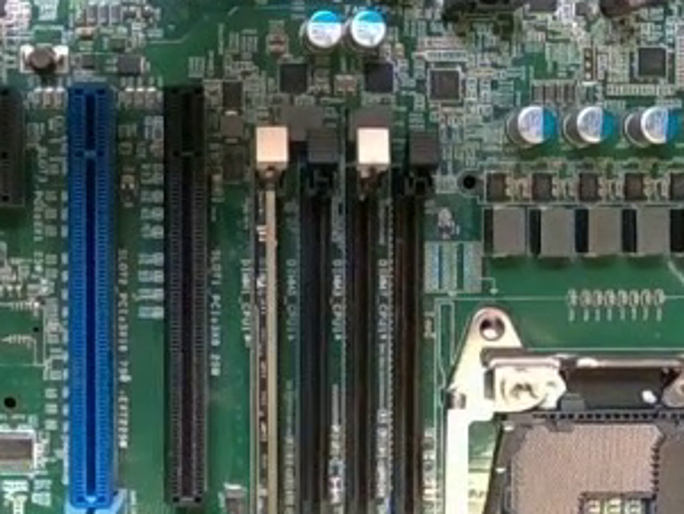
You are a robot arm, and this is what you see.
Q1. depth of the ram @ column 267, row 346
Round it. Tell me briefly.
A1. About 20 cm.

Q2. Tell me the distance between the camera and the point at column 662, row 333. Round it. Tell me briefly.
A2. That's 21 cm.

Q3. Give me the depth of the point at column 564, row 424. Round it. Tell me briefly.
A3. Roughly 21 cm from the viewpoint.

Q4. distance from camera to the point at column 491, row 205? Round it. Tell me briefly.
A4. Close to 21 cm.

Q5. How far does the point at column 103, row 164 lie from the point of view of this shot? Round it. Tell me briefly.
A5. 19 cm.

Q6. Depth to the point at column 39, row 501, please. Round it. Tell me briefly.
A6. Somewhere near 19 cm.

Q7. how far away is the point at column 189, row 83 from the camera in this shot
Round it. Tell me briefly.
A7. It's about 19 cm away.

